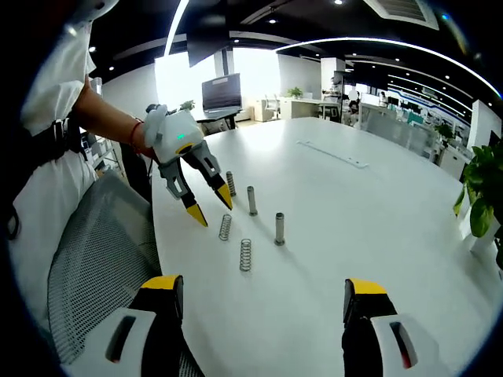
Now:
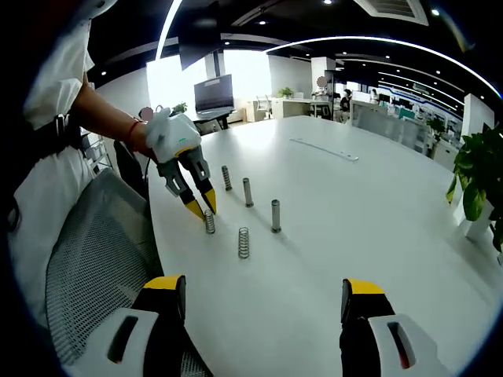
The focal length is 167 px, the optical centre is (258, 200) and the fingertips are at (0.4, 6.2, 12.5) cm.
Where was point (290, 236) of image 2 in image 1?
[293, 249]
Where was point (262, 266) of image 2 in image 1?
[264, 278]
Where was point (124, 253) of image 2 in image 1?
[126, 256]
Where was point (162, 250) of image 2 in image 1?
[161, 252]
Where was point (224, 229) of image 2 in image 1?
[226, 238]
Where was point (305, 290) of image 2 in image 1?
[305, 304]
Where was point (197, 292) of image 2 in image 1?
[197, 300]
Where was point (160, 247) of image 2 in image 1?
[160, 249]
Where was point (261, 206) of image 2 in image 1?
[265, 217]
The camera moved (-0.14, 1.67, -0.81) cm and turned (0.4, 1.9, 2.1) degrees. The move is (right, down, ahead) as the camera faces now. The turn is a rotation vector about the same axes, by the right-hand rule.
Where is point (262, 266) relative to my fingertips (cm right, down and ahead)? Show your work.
In image 1: (264, 278)
Lens distortion: too large to triangulate
Depth by eye ~ 21.8 cm
Right of the camera ~ 0.5 cm
Down from the camera ~ 9.1 cm
Offset = (right, down, depth) - fingertips = (0.5, 9.1, 21.8) - (0.4, 6.2, 12.5) = (0.1, 2.9, 9.3) cm
Between the fingers? no
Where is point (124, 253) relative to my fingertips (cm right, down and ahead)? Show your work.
In image 1: (126, 256)
Lens distortion: too large to triangulate
Depth by eye ~ 19.9 cm
Right of the camera ~ -22.1 cm
Down from the camera ~ 8.7 cm
Offset = (right, down, depth) - fingertips = (-22.1, 8.7, 19.9) - (0.4, 6.2, 12.5) = (-22.5, 2.5, 7.4) cm
Between the fingers? no
